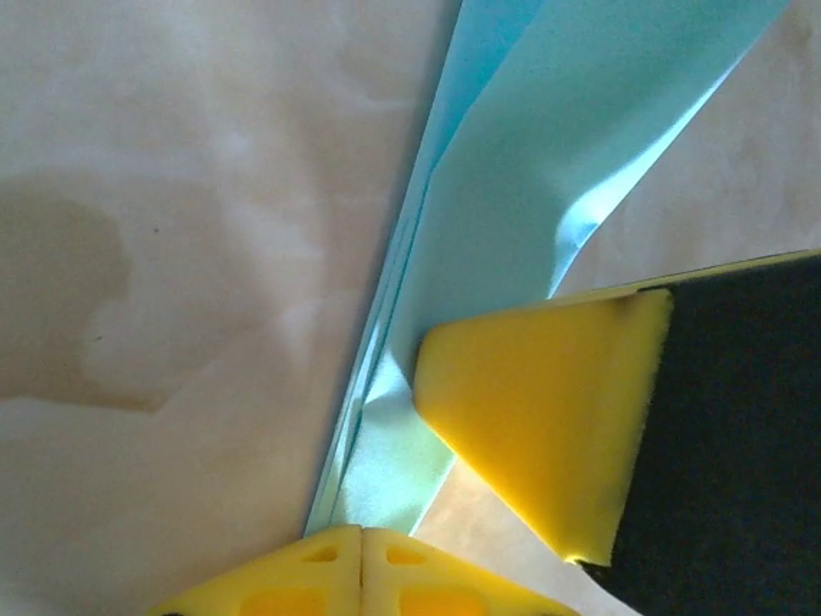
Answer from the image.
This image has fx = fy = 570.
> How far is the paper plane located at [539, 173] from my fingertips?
0.075 m
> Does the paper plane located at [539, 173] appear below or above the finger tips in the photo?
above
